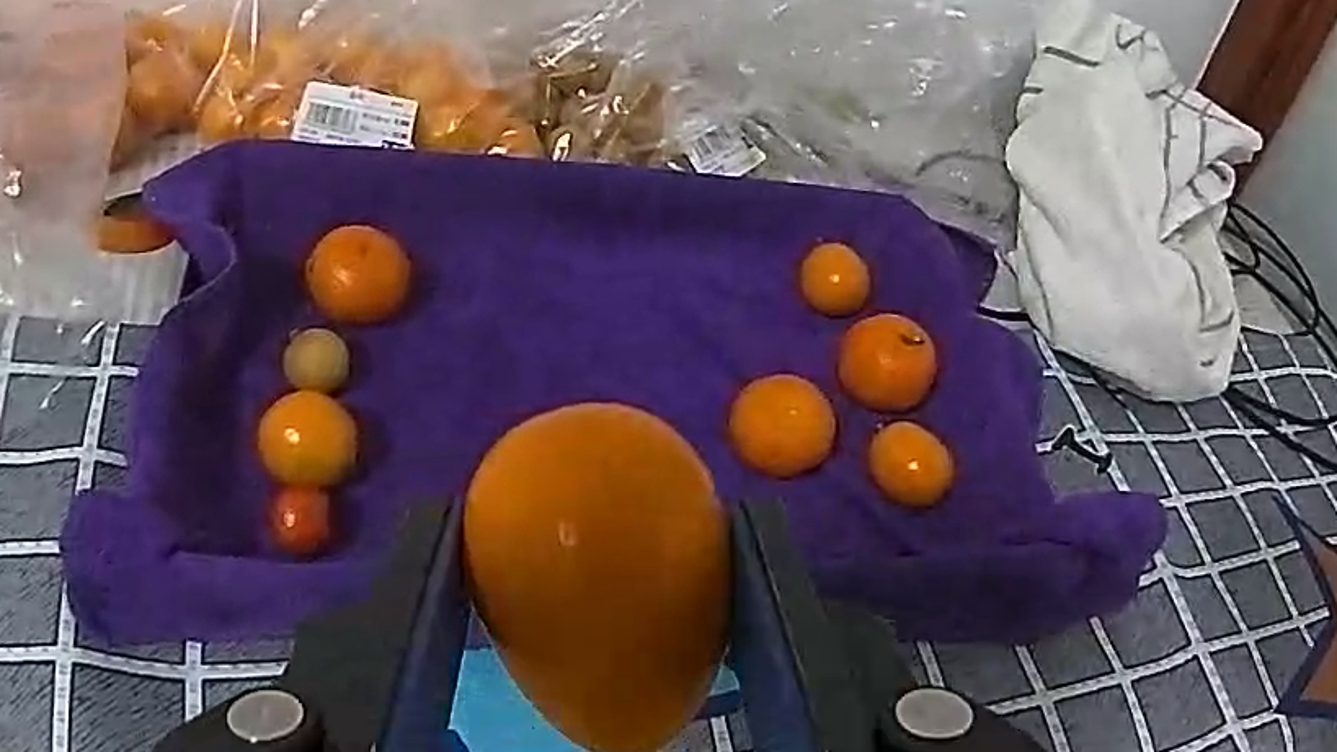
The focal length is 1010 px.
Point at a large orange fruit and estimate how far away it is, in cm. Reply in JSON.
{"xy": [596, 566], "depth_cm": 10.4}
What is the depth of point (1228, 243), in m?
0.61
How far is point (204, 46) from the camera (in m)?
0.46
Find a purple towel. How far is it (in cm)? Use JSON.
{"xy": [580, 279], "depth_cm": 44.0}
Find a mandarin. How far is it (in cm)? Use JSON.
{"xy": [359, 271], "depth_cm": 38.1}
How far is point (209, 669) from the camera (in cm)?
28.4
